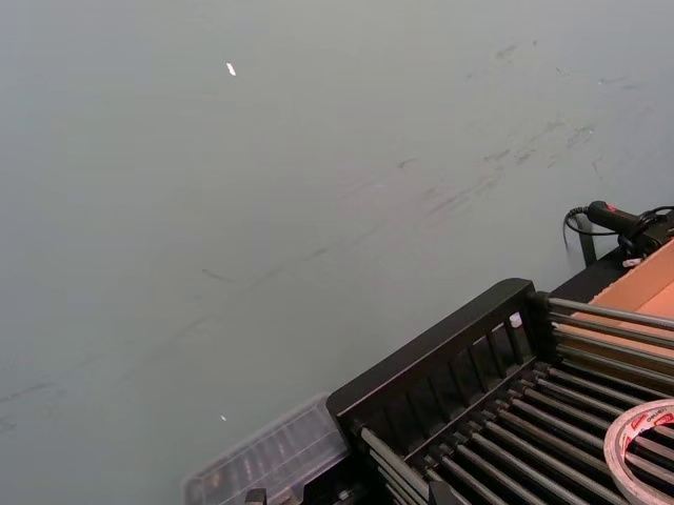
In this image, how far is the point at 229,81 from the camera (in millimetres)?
371

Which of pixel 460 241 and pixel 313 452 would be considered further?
pixel 460 241

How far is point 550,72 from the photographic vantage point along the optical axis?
20.08 inches

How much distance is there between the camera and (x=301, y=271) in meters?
0.464

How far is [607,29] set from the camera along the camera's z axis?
0.522 metres

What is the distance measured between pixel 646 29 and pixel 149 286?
69.2 cm

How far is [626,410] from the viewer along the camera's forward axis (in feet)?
1.082

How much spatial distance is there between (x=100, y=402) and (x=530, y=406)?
435mm

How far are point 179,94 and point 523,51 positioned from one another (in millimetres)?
385

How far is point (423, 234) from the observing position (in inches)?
19.97

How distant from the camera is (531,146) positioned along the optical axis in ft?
1.749

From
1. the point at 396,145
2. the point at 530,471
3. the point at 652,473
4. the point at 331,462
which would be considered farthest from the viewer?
the point at 396,145

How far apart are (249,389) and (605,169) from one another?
22.85 inches

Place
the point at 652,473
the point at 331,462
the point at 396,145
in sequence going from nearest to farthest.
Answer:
the point at 652,473
the point at 331,462
the point at 396,145

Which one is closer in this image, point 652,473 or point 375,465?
point 652,473

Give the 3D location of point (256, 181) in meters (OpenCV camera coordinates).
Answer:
(-0.083, -0.071, 0.415)

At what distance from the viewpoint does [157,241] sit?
40.4 centimetres

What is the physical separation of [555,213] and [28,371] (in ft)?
2.175

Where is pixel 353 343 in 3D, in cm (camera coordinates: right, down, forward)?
(1.6, 11.2, 51.7)

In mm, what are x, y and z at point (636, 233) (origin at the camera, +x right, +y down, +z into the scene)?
(366, -24, 512)

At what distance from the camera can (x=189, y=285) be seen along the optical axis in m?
0.428

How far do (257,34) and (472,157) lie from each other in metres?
0.280

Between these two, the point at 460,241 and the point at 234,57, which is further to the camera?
the point at 460,241
